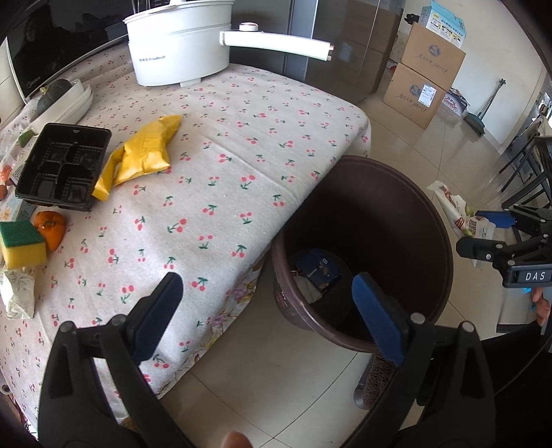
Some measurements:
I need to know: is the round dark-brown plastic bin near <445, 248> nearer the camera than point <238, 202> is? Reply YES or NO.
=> NO.
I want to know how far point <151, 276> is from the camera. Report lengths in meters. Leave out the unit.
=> 0.151
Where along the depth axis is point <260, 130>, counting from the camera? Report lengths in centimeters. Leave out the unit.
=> 25.4
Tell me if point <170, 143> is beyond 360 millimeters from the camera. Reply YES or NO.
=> NO.
